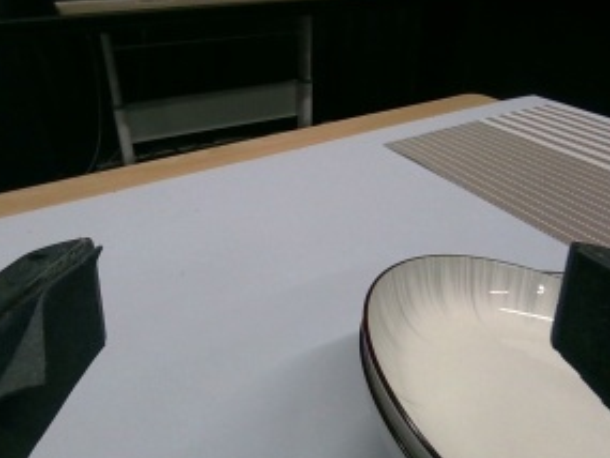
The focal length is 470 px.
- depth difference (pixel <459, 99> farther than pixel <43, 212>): 0.324 meters.
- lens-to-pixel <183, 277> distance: 0.325 meters.
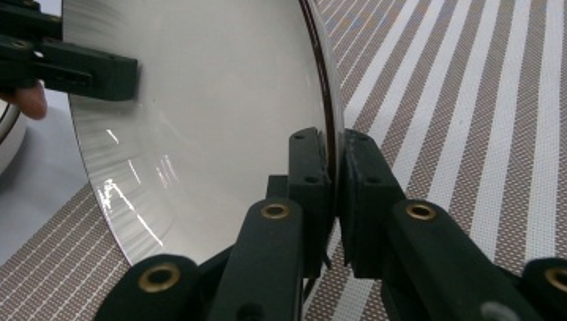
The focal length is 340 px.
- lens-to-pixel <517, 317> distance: 0.044 meters.
